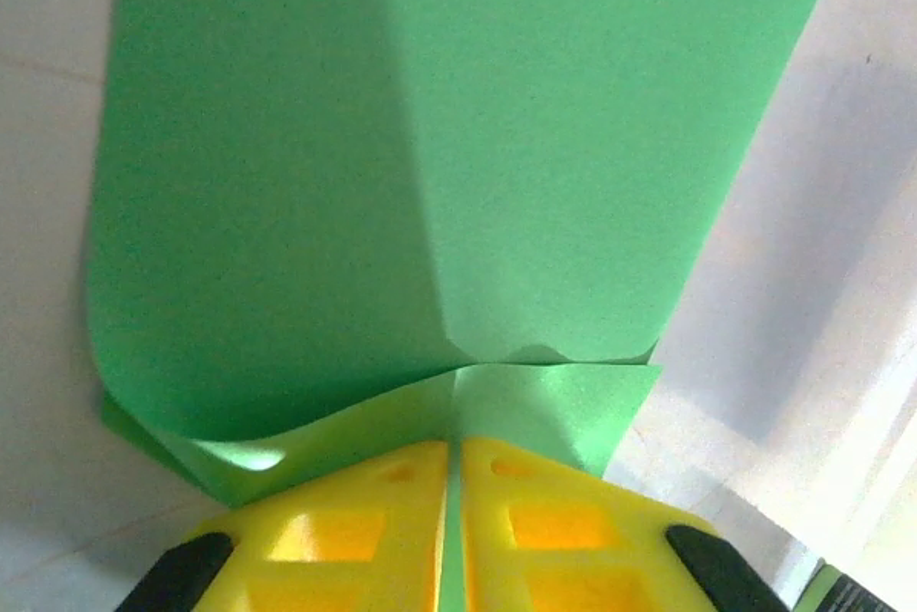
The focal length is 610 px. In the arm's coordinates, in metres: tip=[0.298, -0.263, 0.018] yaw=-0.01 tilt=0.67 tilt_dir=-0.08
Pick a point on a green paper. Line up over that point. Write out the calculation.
Green paper: at (430, 121)
Spot straight below the gripper: (444, 465)
Offset right in the image ~ -0.002 m
Offset up in the image ~ 0.055 m
Image right, in the arm's axes = (cos(yaw), sin(yaw)) = (cos(-0.01), sin(-0.01)) = (1.000, -0.010)
Image up, in the arm's axes = (-sin(yaw), cos(yaw)) = (0.010, 1.000)
Move = offset right * image right + offset up * image up = -0.002 * (1.000, -0.010) + 0.055 * (0.010, 1.000) = (-0.001, 0.055) m
Goal = tip + move = (0.298, -0.263) + (-0.001, 0.055) = (0.297, -0.208) m
Length of the move = sqrt((-0.001)**2 + 0.055**2) = 0.055 m
Lined up before the move (within 0.02 m)? 0.055 >= 0.02, so no
